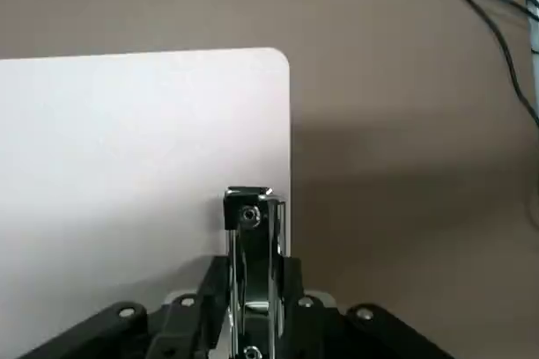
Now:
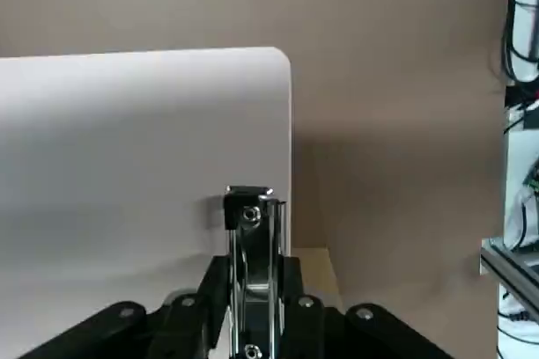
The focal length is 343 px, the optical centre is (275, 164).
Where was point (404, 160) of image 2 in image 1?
[436, 327]
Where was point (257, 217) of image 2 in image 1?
moved
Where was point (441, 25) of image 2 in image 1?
[464, 179]
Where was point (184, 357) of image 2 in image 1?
on the gripper
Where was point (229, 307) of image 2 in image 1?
moved
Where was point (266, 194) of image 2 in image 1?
moved
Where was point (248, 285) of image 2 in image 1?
moved
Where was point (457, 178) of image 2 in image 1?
[504, 345]
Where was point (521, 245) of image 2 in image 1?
out of view
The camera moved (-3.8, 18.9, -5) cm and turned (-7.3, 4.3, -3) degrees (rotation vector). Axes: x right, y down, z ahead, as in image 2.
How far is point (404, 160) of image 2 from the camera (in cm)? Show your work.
In image 1: (436, 327)
Lens distortion: small
Without the rotation = (436, 327) rotated by (7.3, -4.3, 3) degrees = (392, 279)
Shift in y = 279 - 160 = 119 px
Pixels from centre = 279 - 164 = 115 px
Depth = (focal length · move down - pixels from centre · move ahead) / shift = (343 · 18.9 - 115 · (-5)) / 119 = (6482.7 - (-575)) / 119 = 7057.7 / 119 = 59.3 cm
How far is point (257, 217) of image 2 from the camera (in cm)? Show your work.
In image 1: it moved, so can't triangulate
Depth ≈ 14.3 cm
